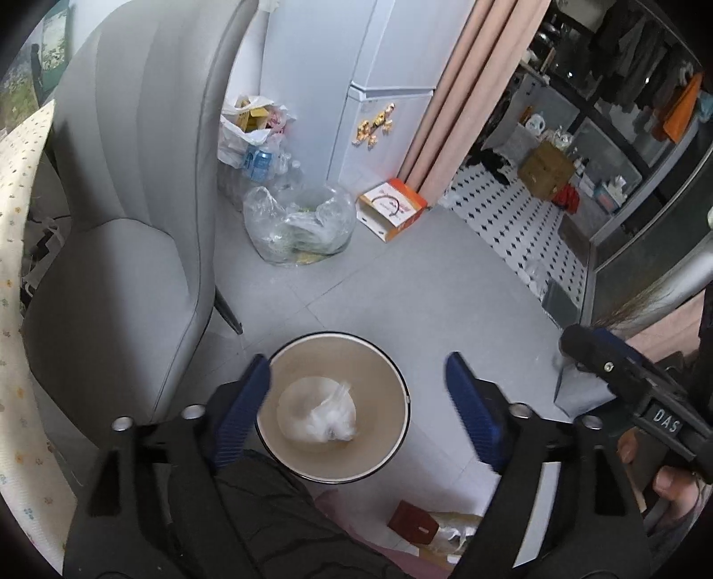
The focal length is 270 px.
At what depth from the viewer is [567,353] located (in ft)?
0.40

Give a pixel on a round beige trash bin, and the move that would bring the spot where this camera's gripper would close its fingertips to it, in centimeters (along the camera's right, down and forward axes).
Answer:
[392,379], offset (6.1, 12.3, 31.0)

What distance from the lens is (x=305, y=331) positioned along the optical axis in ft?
2.80

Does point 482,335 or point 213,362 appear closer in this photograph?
point 213,362

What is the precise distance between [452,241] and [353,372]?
0.93m

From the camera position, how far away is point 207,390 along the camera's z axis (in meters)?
0.68

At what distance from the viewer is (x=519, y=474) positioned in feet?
0.17

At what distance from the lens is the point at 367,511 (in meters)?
0.60

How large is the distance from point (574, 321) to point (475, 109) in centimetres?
127.9

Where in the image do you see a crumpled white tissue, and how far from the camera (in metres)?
(329,419), 0.537 metres

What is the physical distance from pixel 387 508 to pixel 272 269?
88.1 cm

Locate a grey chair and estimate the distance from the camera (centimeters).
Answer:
(129, 201), 38.3 centimeters

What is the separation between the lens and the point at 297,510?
21.3 cm

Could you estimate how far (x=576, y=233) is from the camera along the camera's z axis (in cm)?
183.8

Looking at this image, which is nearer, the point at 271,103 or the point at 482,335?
the point at 271,103

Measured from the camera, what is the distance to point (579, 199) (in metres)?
1.84

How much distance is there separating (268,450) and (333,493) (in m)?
0.26

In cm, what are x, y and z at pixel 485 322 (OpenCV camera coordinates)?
(53.9, 15.4, 105.0)

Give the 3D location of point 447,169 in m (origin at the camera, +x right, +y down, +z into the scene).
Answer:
(0.389, -0.496, 1.050)
